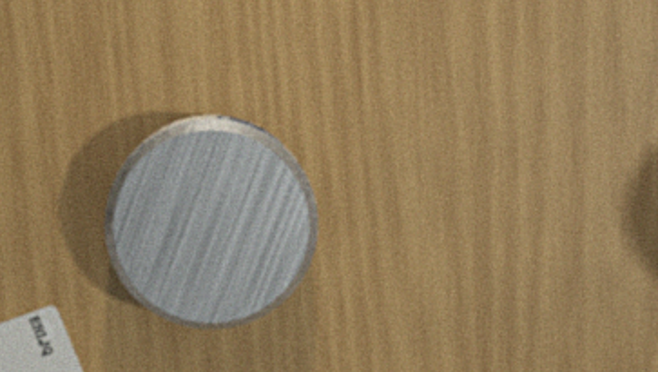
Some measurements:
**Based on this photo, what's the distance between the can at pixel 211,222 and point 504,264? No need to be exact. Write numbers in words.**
Thirteen centimetres.

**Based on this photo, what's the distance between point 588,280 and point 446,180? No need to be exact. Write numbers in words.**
Eight centimetres.

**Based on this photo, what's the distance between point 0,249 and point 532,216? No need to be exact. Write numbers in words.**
Twenty-three centimetres.

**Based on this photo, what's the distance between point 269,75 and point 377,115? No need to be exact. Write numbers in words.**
Five centimetres.

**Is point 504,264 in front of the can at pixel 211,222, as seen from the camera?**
No.

